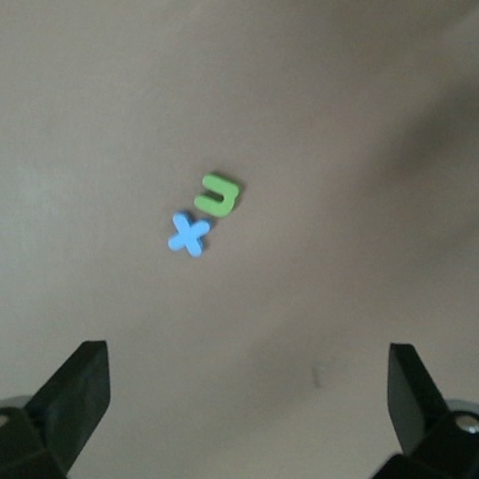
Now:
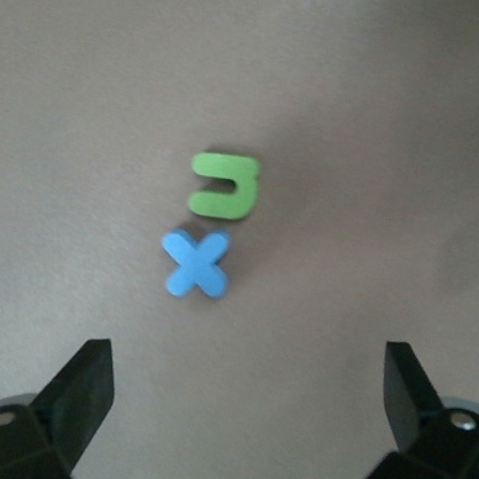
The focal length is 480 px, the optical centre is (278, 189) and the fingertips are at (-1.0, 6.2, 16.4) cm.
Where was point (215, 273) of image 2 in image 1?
[198, 244]
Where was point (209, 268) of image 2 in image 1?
[196, 240]
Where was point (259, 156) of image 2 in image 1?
[241, 184]
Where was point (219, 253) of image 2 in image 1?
[203, 233]
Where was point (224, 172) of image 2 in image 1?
[217, 188]
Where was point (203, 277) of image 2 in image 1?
[190, 244]
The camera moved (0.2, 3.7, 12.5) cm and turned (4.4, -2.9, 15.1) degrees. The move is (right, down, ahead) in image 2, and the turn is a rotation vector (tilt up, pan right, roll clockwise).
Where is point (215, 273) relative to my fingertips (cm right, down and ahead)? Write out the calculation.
In image 1: (198, 244)
Lens distortion: small
With the camera's turn undone = (198, 244) rotated by (-4.4, 2.9, -15.1) degrees = (244, 297)
Shift in x = 244 - 215 = 29 px
Pixels from centre = 244 - 278 = -34 px
Depth = (focal length * move right - pixels from centre * move ahead) / shift = (480 * 0.2 - (-34) * 12.5) / 29 = (96 - (-425)) / 29 = 521 / 29 = 18.0 cm
Right of the camera = (x - centre x) * depth / focal length = (215 - 278) * 18.0 / 480 = -2.4 cm
Down from the camera = (y - centre y) * depth / focal length = (273 - 189) * 18.0 / 480 = 3.1 cm
From the fingertips = (right, down, depth) - fingertips = (-2.4, 3.1, 18.0) - (-1.0, 6.2, 16.4) = (-1.4, -3.1, 1.6) cm
Would the fingertips close on that exact spot? no
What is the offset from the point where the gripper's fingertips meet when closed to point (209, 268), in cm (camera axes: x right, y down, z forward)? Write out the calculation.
In image 1: (196, 240)
Lens distortion: small
With the camera's turn undone = (196, 240) rotated by (-4.4, 2.9, -15.1) degrees = (241, 293)
Shift in x = 241 - 209 = 32 px
Pixels from centre = 241 - 278 = -37 px
Depth = (focal length * move right - pixels from centre * move ahead) / shift = (480 * 0.2 - (-37) * 12.5) / 32 = (96 - (-462.5)) / 32 = 558.5 / 32 = 17.5 cm
Right of the camera = (x - centre x) * depth / focal length = (209 - 278) * 17.5 / 480 = -2.5 cm
Down from the camera = (y - centre y) * depth / focal length = (268 - 189) * 17.5 / 480 = 2.9 cm
From the fingertips = (right, down, depth) - fingertips = (-2.5, 2.9, 17.5) - (-1.0, 6.2, 16.4) = (-1.5, -3.3, 1.1) cm
Would the fingertips close on that exact spot? no
